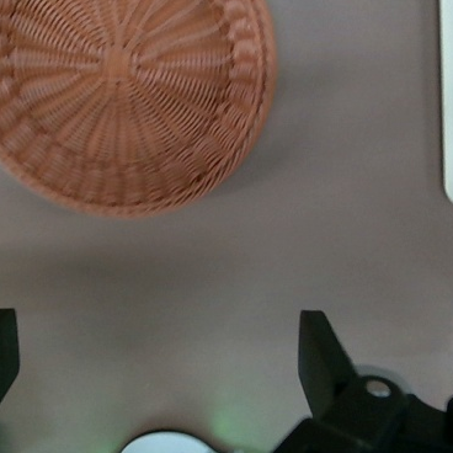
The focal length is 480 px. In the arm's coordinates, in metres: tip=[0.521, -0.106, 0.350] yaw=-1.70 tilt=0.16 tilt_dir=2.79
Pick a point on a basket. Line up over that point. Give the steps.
Basket: at (113, 56)
Where the gripper would land: (195, 111)
Offset right in the picture ≈ -0.079 m
Offset up in the picture ≈ 0.055 m
Picture right, in the arm's axes = (cos(yaw), sin(yaw)) = (cos(-1.70), sin(-1.70)) = (-0.129, -0.992)
Picture up, in the arm's axes = (-sin(yaw), cos(yaw)) = (0.992, -0.129)
Move = offset right × picture right + offset up × picture up = -0.079 × (-0.129, -0.992) + 0.055 × (0.992, -0.129) = (0.065, 0.071) m
Target = tip + move = (0.521, -0.106) + (0.065, 0.071) = (0.586, -0.035) m
Length of the move = √(0.065² + 0.071²) = 0.096 m
Lined up before the move (within 0.02 m)? 0.096 ≥ 0.02, so no
